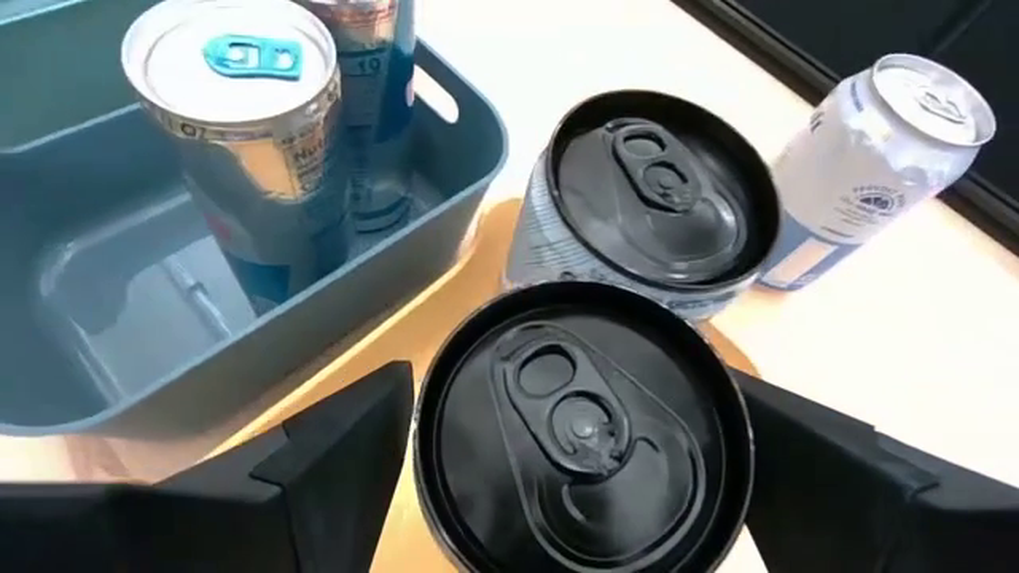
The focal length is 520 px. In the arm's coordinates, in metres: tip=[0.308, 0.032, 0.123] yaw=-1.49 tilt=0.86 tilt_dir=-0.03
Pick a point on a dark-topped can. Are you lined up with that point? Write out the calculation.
Dark-topped can: pixel (581, 422)
Spot straight below the gripper: (562, 376)
Gap right in the picture ≈ -0.003 m
Gap up in the picture ≈ -0.017 m
Picture right, in the arm's axes = (cos(yaw), sin(yaw)) = (cos(-1.49), sin(-1.49)) = (0.081, -0.997)
Picture up, in the arm's axes = (-sin(yaw), cos(yaw)) = (0.997, 0.081)
Move = gap right · picture right + gap up · picture up = -0.003 · (0.081, -0.997) + (-0.017) · (0.997, 0.081) = (-0.017, 0.002) m
New position = tip + move = (0.308, 0.032) + (-0.017, 0.002) = (0.291, 0.034) m
Length of the move = √((-0.017)² + 0.002²) = 0.017 m
Lined up (within 0.02 m)? 0.017 < 0.02, so yes
